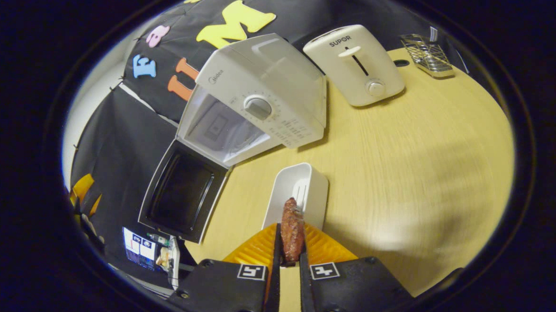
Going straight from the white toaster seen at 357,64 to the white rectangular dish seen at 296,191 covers 23.9 centimeters.
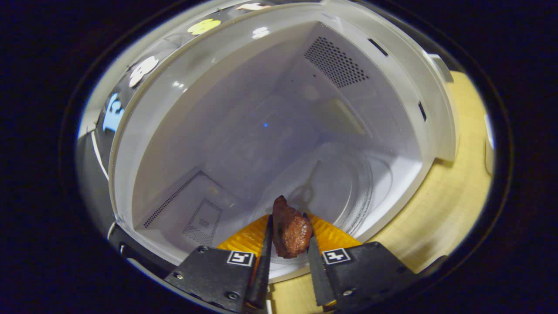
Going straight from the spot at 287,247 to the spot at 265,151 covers 27.4 centimeters.
